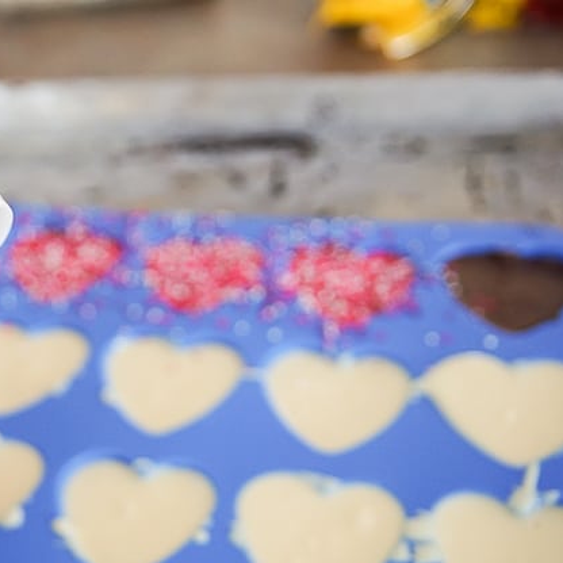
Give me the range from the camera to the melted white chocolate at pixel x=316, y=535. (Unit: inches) Close to 18.6 inches.
